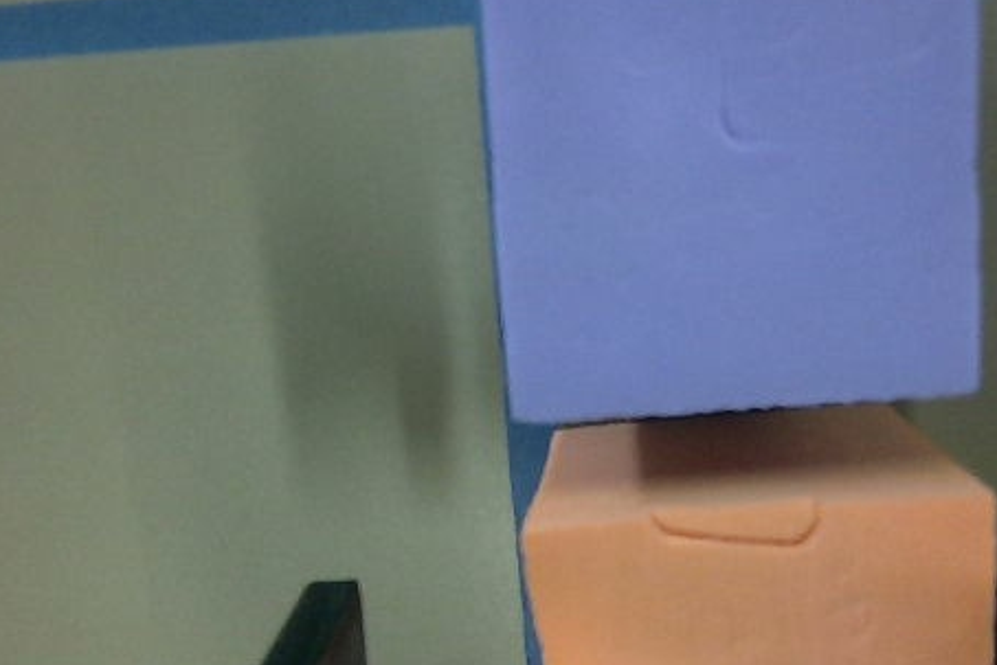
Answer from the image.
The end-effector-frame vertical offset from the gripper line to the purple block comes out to 7.7 cm up.
